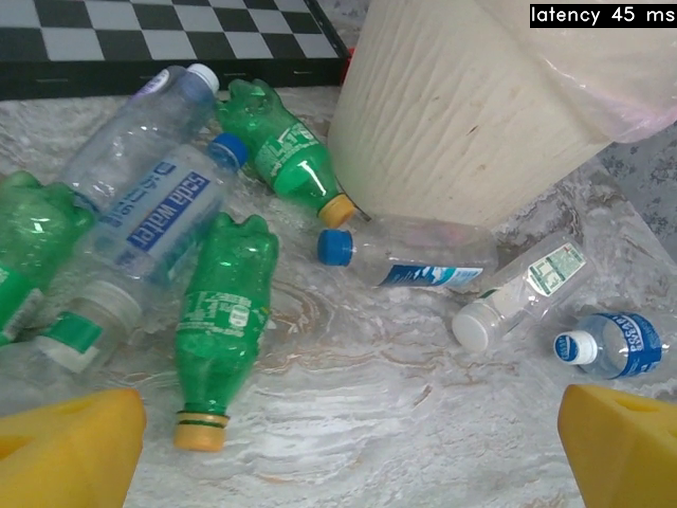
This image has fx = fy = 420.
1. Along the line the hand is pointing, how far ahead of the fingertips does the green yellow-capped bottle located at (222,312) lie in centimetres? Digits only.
15.1
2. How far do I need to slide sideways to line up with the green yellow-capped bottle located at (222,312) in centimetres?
7.9 left
